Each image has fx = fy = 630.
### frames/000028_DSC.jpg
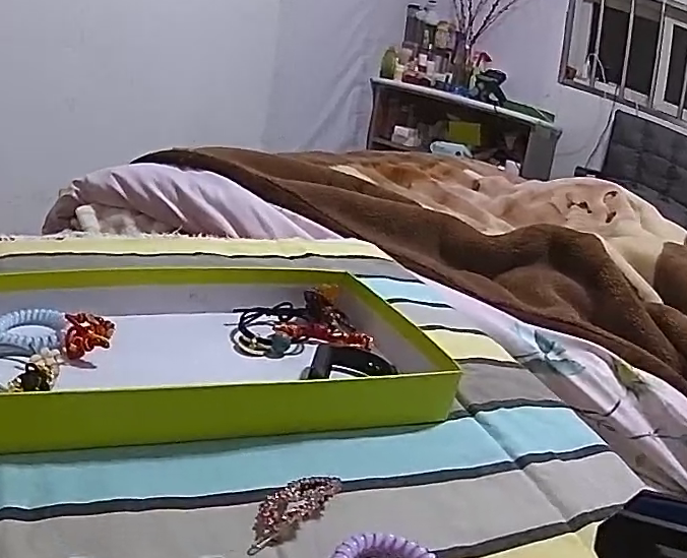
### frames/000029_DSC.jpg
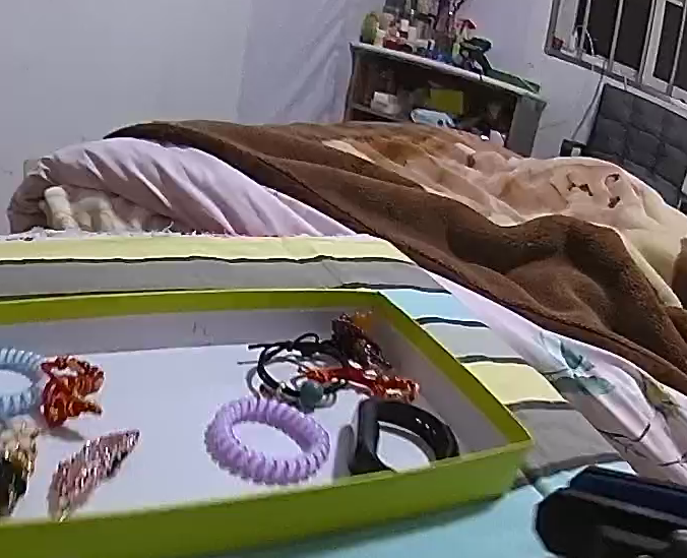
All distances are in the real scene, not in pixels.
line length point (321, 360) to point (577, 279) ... 493 mm
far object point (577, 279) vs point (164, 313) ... Point (577, 279)
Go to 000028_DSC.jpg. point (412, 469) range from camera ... 315 mm
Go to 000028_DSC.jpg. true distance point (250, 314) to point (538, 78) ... 2643 mm
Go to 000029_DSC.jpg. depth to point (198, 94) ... 1818 mm
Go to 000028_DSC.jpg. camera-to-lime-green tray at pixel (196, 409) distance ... 282 mm
